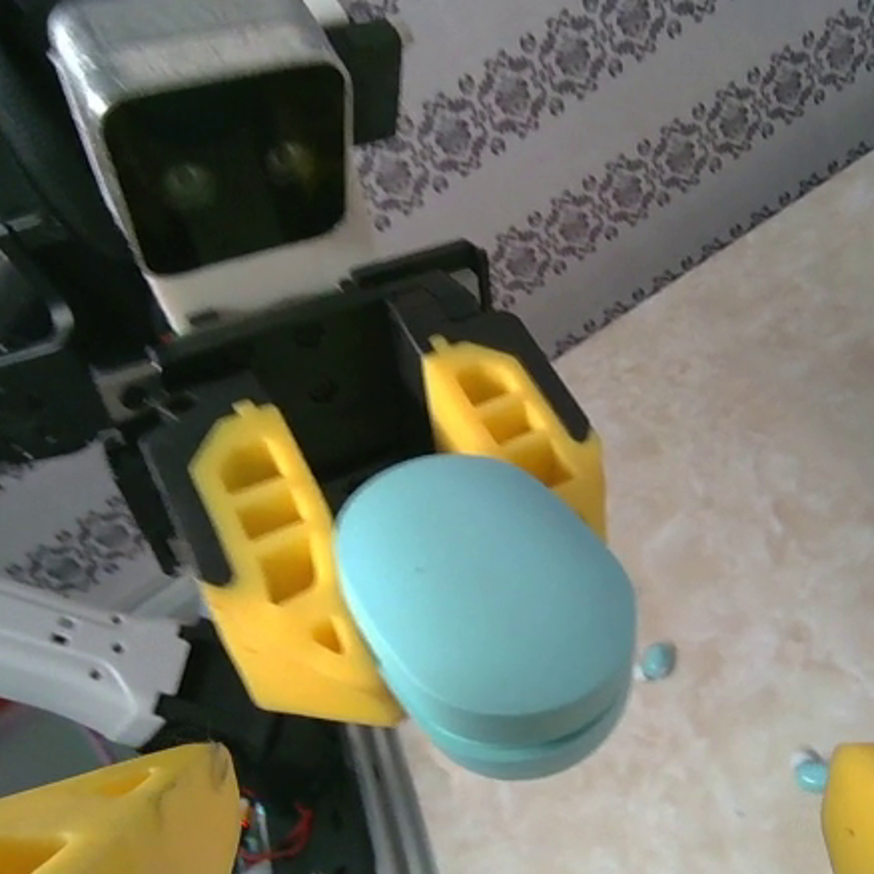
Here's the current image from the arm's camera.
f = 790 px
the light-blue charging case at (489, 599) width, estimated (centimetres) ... 4.1
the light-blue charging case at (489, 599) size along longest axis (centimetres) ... 5.9
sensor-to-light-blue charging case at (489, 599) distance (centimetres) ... 12.1
